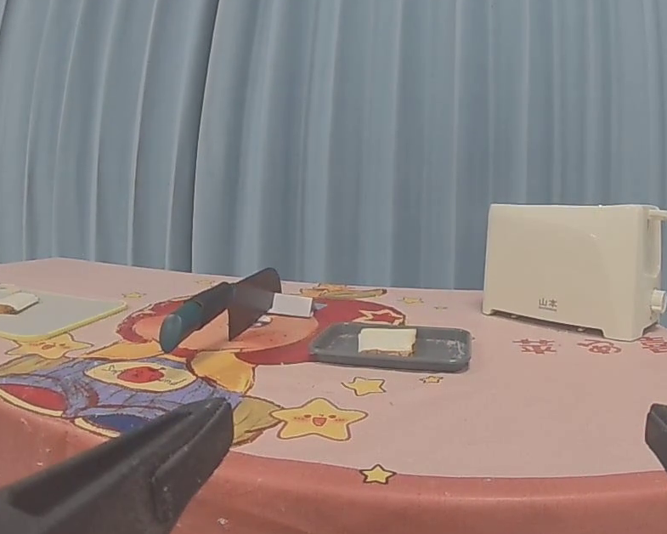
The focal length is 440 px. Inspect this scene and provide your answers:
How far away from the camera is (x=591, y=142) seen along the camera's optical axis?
1105 mm

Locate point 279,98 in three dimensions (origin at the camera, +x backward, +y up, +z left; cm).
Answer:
(-134.5, 51.9, 18.5)

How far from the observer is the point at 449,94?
1192 millimetres

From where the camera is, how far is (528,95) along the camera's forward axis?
1121 mm

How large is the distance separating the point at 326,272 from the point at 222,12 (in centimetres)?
91.2

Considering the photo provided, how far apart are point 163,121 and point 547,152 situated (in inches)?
49.22

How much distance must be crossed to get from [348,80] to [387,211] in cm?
41.8

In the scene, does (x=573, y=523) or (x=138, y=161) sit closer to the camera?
(x=573, y=523)

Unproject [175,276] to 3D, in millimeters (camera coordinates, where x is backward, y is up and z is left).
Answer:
(-863, -23, 304)

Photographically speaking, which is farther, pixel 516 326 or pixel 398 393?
pixel 516 326

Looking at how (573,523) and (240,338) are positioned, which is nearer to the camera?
(573,523)

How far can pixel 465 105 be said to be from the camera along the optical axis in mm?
1184

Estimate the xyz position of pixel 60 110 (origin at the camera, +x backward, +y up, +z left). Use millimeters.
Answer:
(-1609, 567, 1106)

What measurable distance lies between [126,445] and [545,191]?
4.211 ft

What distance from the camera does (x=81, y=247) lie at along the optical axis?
1673 mm

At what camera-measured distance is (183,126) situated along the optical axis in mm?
1410

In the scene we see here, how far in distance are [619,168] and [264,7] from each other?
124.9 cm

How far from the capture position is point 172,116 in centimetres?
143.8

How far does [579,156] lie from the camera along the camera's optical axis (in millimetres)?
1132

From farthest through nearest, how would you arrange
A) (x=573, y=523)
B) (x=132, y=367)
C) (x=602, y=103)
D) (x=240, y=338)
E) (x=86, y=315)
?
(x=602, y=103)
(x=86, y=315)
(x=240, y=338)
(x=132, y=367)
(x=573, y=523)

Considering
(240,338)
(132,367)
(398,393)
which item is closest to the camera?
(398,393)

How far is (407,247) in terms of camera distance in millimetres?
1298

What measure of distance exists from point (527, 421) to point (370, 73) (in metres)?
1.18
